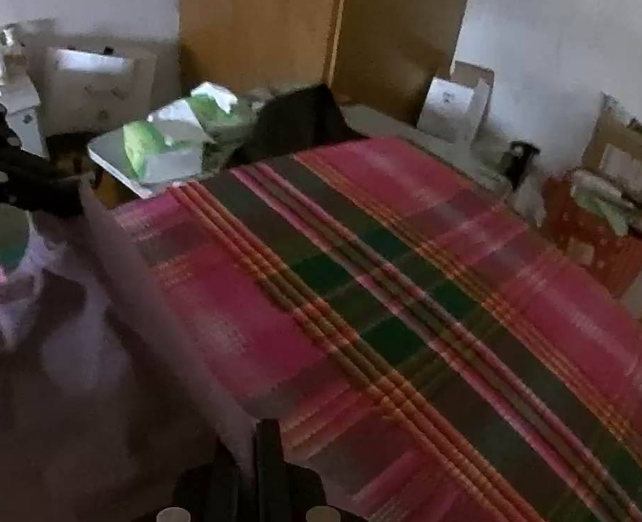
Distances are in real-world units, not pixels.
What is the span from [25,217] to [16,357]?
101.6cm

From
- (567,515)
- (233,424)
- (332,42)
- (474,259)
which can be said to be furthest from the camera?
(332,42)

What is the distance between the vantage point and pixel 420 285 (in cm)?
34.5

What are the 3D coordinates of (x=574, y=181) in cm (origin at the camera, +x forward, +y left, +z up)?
(96.9, -65.5, 22.1)

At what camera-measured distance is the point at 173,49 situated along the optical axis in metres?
1.491

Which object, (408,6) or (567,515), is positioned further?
(408,6)

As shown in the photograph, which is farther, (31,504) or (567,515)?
(567,515)

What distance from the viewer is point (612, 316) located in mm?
374

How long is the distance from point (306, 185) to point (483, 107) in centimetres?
106.7

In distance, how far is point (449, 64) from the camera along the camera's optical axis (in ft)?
4.322

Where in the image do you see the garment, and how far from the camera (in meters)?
(31, 399), 0.202 meters

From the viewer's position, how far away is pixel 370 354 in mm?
284

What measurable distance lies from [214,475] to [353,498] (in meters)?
0.147

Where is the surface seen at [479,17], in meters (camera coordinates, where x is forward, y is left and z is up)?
(1.182, -0.532, 0.789)

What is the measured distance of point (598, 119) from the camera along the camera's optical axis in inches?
36.98

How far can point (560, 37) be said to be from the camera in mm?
1006

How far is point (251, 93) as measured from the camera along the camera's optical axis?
950mm

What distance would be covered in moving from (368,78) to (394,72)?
0.111 meters
